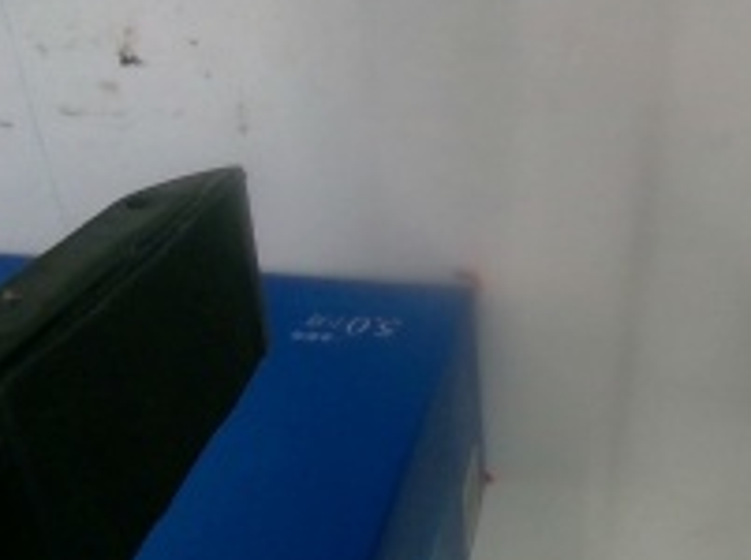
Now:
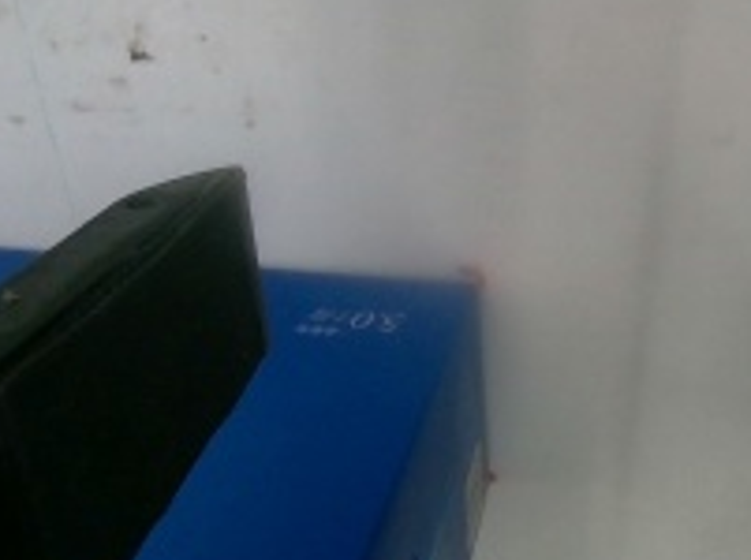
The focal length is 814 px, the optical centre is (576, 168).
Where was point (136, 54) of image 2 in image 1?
[126, 58]
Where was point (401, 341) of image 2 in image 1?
[397, 346]
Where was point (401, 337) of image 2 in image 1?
[397, 342]
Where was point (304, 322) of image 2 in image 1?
[300, 329]
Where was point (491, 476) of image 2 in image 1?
[487, 477]
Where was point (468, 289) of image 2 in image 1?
[464, 292]
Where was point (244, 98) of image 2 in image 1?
[236, 102]
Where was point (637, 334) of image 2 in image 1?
[632, 336]
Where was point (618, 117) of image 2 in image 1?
[613, 120]
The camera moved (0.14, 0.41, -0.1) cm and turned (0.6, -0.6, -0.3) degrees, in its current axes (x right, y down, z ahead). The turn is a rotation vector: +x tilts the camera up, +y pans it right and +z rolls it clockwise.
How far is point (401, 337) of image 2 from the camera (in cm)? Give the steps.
Same point in image 1: (397, 342)
Lens distortion: small
With the camera's turn undone = (397, 342) rotated by (-0.6, 0.6, 0.3) degrees = (405, 350)
Parallax in y = 350 − 337 = 13 px
Pixels from centre = 350 − 168 = 182 px
Depth = (focal length × move down − pixels from centre × move ahead) / parallax = (814 × 0.41 − 182 × (-0.1)) / 13 = (333.74 − (-18.2)) / 13 = 351.94 / 13 = 27.1 cm
